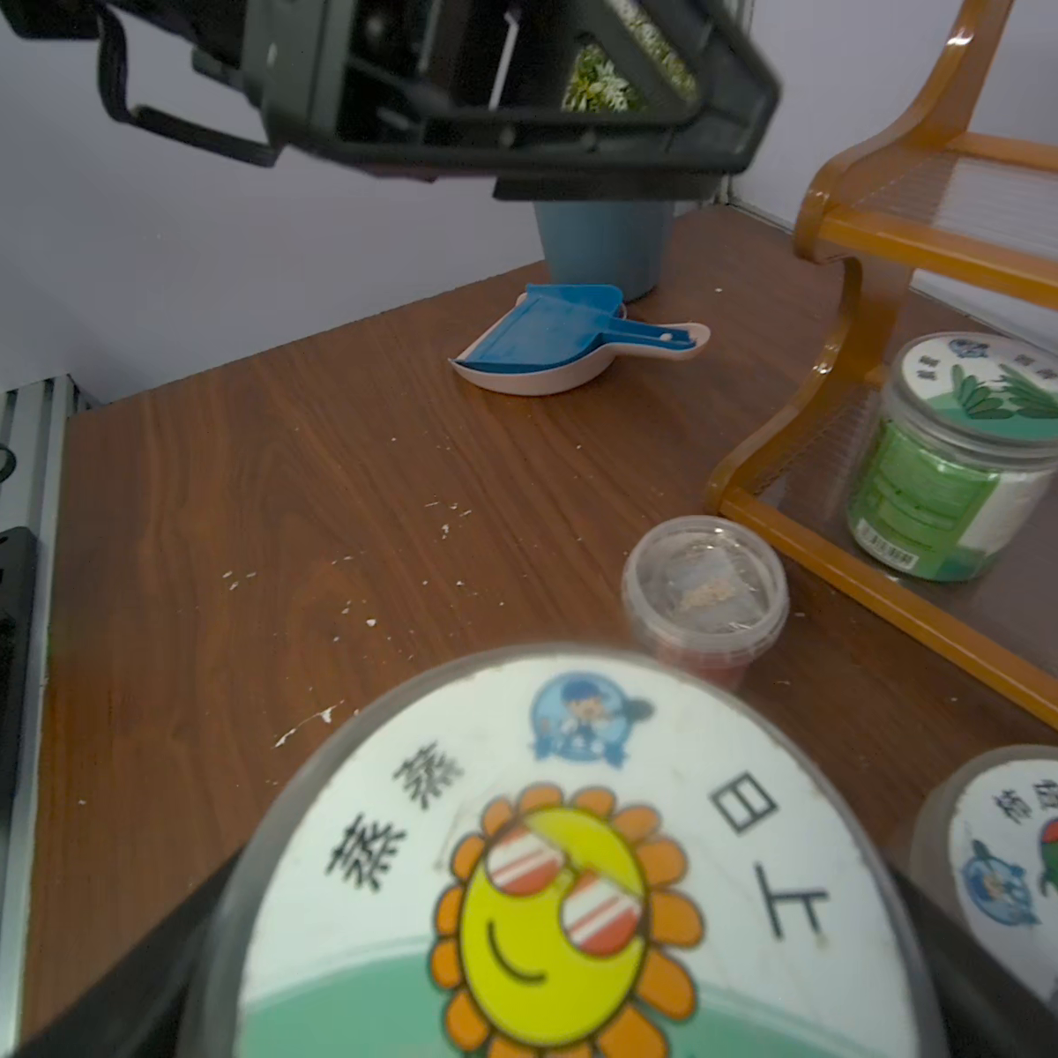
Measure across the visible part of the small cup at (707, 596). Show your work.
Real size ~ 7.2 cm
Opposite edges: (626, 561), (781, 628)
Size in pixels = sqrt((781 - 626)**2 + (628 - 561)**2) = 169 px
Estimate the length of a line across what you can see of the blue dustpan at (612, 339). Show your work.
Real size ~ 19.8 cm
Opposite edges: (478, 339), (707, 339)
Size in pixels = 707 - 478 = 229 px
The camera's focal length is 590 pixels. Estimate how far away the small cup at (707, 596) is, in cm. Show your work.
Depth = focal length * real size / size in pixels = 590 * 7.2 / 169 = 25.1 cm
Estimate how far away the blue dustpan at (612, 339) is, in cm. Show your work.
Depth = focal length * real size / size in pixels = 590 * 19.8 / 229 = 51.0 cm
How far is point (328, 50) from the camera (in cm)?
10.9
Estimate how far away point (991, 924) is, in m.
0.156
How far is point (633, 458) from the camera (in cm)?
43.3
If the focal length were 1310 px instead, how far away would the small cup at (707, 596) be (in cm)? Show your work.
Depth = focal length * real size / size in pixels = 1310 * 7.2 / 169 = 55.8 cm
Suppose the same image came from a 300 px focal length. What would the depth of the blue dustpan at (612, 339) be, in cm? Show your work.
Depth = focal length * real size / size in pixels = 300 * 19.8 / 229 = 25.9 cm
